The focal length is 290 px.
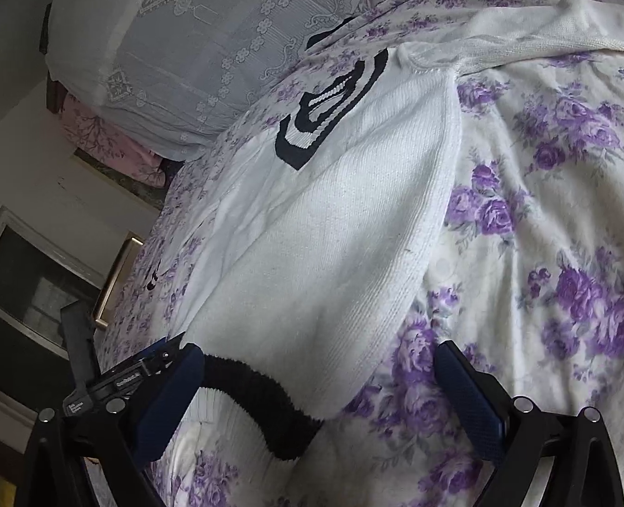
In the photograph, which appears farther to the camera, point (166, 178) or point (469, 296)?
point (166, 178)

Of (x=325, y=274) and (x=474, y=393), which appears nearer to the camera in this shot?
(x=474, y=393)

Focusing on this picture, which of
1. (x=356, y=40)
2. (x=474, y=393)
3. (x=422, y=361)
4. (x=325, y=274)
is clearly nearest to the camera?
(x=474, y=393)

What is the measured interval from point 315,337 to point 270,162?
1.031 feet

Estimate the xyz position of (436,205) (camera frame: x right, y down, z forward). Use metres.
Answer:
(0.061, -0.024, 0.131)

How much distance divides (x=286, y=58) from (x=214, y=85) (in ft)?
0.916

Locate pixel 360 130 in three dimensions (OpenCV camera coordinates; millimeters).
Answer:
(42, -108, 233)

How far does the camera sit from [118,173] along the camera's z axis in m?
1.513

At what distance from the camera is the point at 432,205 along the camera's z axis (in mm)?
131

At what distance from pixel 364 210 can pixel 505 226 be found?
0.082 meters

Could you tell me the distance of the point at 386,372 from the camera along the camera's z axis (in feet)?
0.377

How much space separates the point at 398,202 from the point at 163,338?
33.7cm

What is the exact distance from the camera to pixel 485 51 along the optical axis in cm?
16.0

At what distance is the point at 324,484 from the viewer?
10.3cm

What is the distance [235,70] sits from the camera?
755 millimetres

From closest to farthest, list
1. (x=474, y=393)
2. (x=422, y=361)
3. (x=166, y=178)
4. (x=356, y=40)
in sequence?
(x=474, y=393) → (x=422, y=361) → (x=356, y=40) → (x=166, y=178)

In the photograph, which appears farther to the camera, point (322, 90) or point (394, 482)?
point (322, 90)

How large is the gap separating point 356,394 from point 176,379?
0.078 meters

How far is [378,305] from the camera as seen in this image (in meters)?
0.120

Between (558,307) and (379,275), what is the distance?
8.1 cm

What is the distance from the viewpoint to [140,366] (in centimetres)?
21.2

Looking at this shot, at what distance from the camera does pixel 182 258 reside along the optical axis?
1.440ft

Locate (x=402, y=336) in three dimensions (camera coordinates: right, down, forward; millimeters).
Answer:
(40, 37, 118)
